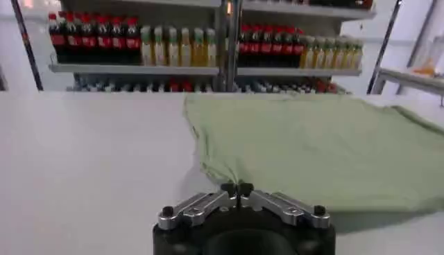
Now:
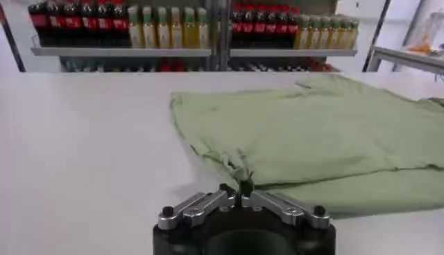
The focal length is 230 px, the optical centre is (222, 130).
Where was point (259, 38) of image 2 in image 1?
[266, 58]
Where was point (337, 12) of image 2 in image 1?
[341, 34]
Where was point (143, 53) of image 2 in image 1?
[153, 71]
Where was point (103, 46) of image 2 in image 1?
[116, 64]
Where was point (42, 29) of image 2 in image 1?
[60, 47]
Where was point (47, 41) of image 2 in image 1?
[64, 59]
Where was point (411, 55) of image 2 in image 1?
[416, 76]
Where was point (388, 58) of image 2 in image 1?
[392, 79]
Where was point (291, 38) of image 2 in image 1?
[297, 58]
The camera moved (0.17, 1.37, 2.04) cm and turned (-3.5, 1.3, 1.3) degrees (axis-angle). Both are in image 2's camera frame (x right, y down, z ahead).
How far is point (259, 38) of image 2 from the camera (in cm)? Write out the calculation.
Match in image 1: (266, 58)
Lens distortion: small
Corrected for the turn = (266, 58) rotated by (3.5, -1.3, -1.3) degrees = (260, 42)
Disparity in y = 42 - 38 = 4 px, too small to triangulate
Estimated depth ≈ 137.9 cm
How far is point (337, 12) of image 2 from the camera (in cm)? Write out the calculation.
Match in image 1: (341, 34)
Lens distortion: small
Corrected for the turn = (341, 34) rotated by (3.5, -1.3, -1.3) degrees = (335, 16)
Disparity in y = 16 - 12 = 4 px, too small to triangulate
Estimated depth ≈ 175.3 cm
